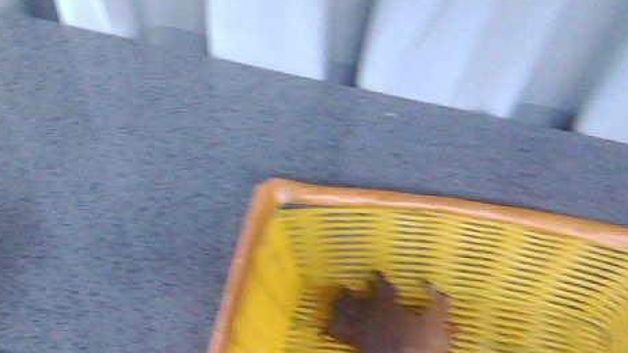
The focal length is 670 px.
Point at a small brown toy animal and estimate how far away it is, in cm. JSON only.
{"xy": [391, 336], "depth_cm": 42.8}
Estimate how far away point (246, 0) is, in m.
0.522
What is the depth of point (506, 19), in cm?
47.1
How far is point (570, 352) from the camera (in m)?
0.453
